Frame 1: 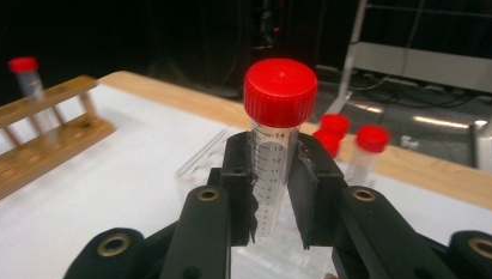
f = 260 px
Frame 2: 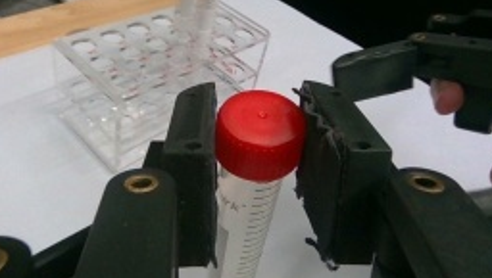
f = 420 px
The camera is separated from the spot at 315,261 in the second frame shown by twenty-nine centimetres.
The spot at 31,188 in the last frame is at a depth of twenty-eight centimetres.
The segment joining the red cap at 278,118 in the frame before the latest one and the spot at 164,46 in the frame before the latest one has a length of one hundred sixty-three centimetres.
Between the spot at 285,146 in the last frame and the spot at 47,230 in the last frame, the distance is twenty-three centimetres.
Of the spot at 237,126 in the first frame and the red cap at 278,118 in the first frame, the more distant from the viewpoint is the spot at 237,126 in the first frame.
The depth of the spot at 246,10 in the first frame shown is one hundred thirty-eight centimetres.
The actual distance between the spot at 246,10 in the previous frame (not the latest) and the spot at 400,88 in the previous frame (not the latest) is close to one hundred twenty-two centimetres.
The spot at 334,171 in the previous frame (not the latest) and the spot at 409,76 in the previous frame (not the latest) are one hundred sixty-five centimetres apart.
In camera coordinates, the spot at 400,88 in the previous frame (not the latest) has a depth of one hundred eighty-two centimetres.
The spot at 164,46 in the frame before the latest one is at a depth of one hundred fifty-two centimetres.
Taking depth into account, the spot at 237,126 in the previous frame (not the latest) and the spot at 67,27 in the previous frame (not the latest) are one hundred fifteen centimetres apart.
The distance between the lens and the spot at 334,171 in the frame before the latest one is seven centimetres.
